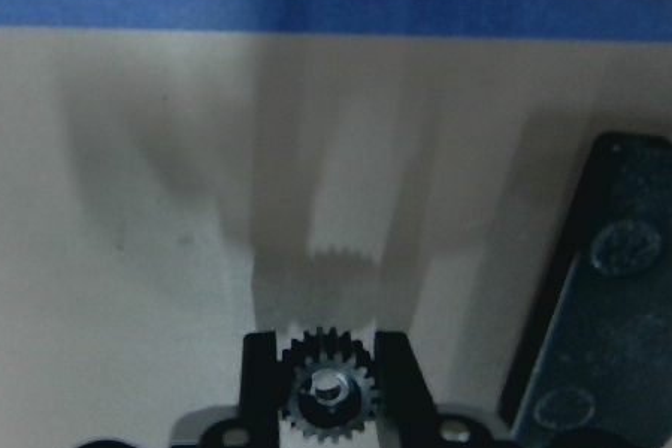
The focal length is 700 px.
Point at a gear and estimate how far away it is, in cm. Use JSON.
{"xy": [332, 400], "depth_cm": 14.8}
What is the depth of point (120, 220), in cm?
15.8
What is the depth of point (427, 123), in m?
0.14
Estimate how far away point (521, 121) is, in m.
0.14
